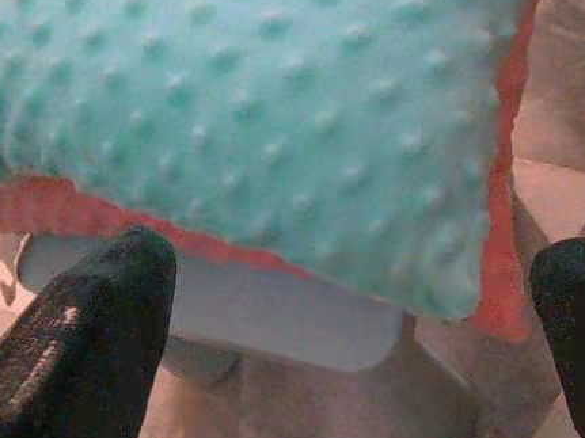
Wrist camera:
camera-to-spot at pixel (x=99, y=410) distance (cm):
7.1
the spot at pixel (x=456, y=134)/the spot at pixel (x=319, y=395) closer to camera:
spot at pixel (x=456, y=134)
the spot at pixel (x=352, y=187) depth (from camera) (cm):
16.1
distance camera to the spot at pixel (x=411, y=210) (cm):
16.2
viewer distance to the spot at pixel (x=205, y=14) (cm):
16.9
straight-line distance the spot at pixel (x=352, y=187) to the spot at pixel (x=186, y=159) (cm):
5.3
the spot at pixel (x=456, y=134) to the spot at pixel (x=99, y=410) straight line (cm):
12.7
the spot at pixel (x=186, y=159) depth estimate (cm):
17.4
